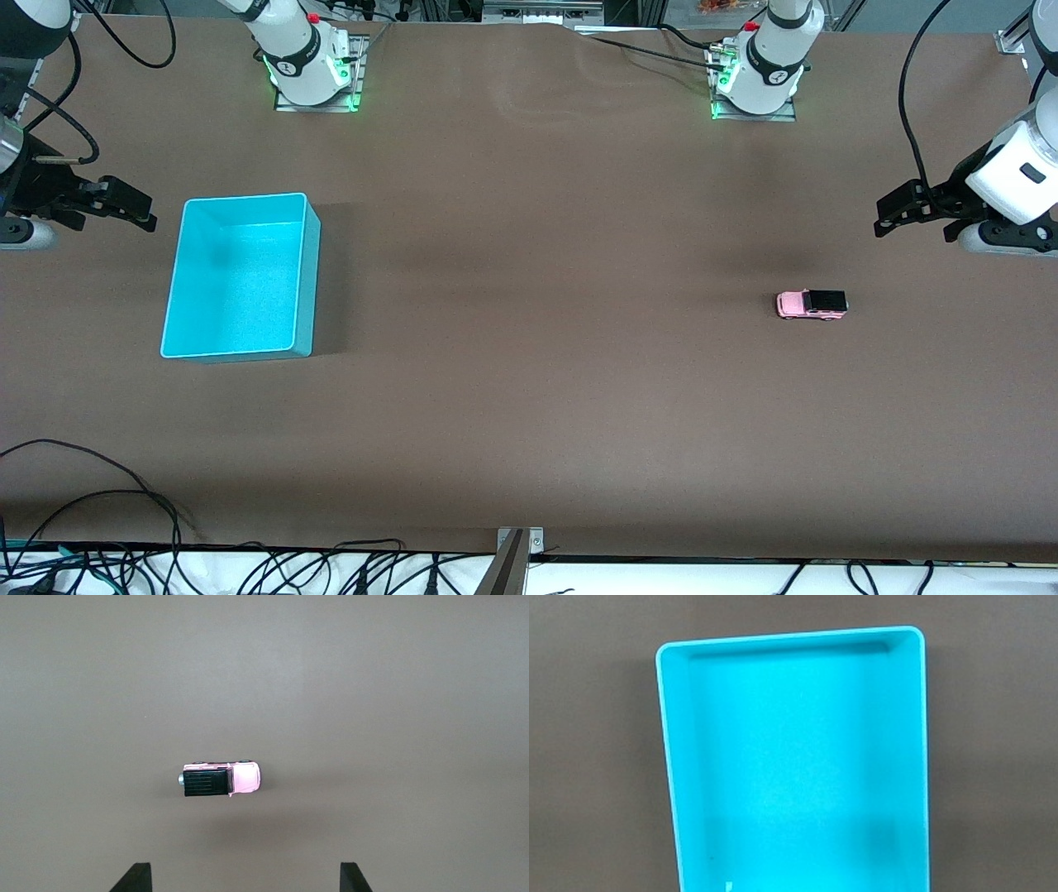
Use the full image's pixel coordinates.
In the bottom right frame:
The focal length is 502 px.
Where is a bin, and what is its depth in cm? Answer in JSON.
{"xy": [924, 758], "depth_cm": 46.4}
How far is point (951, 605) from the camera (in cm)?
54.1
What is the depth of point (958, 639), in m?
0.546
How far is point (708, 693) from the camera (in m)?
0.552
